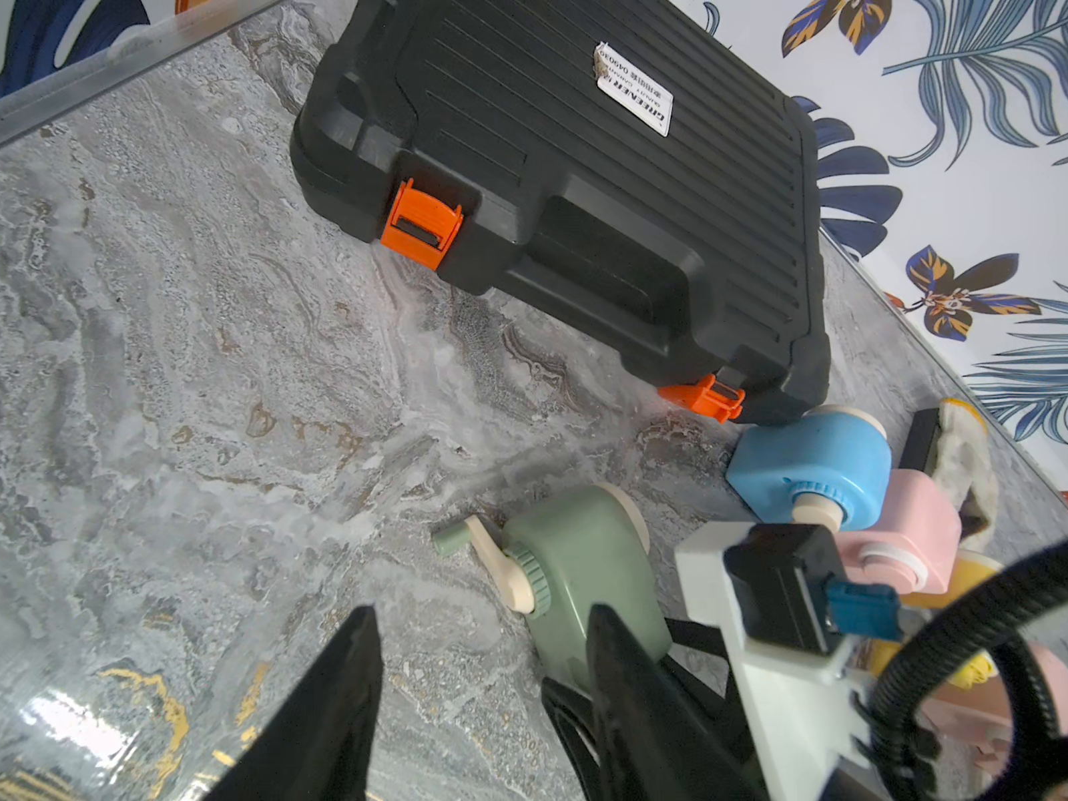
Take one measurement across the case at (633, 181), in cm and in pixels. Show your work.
Physical size ≈ 34.6 cm
Edge pixels: (343, 32), (822, 279)
Apparent size = √((822 − 343)² + (279 − 32)²) = 539 px
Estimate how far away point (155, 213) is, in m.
0.235
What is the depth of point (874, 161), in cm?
48.0
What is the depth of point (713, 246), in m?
0.289
